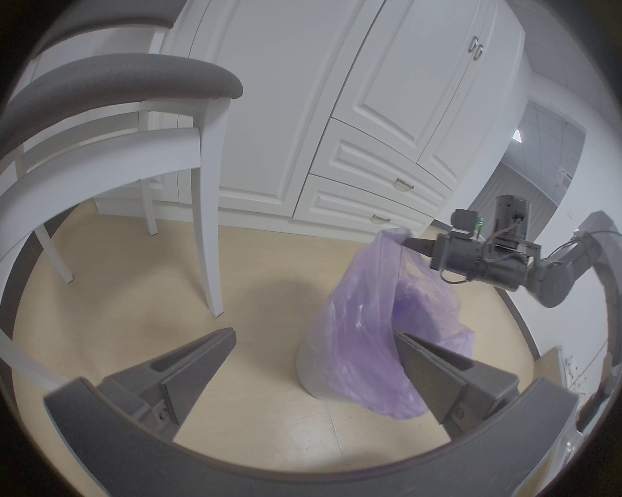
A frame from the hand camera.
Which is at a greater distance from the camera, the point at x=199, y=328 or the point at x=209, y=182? the point at x=199, y=328
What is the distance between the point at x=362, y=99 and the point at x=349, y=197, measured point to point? ~337 mm
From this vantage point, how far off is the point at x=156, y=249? ~406 mm
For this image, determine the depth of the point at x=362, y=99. ~364 mm
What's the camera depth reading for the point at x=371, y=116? ~405 mm
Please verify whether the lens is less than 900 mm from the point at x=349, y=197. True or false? true
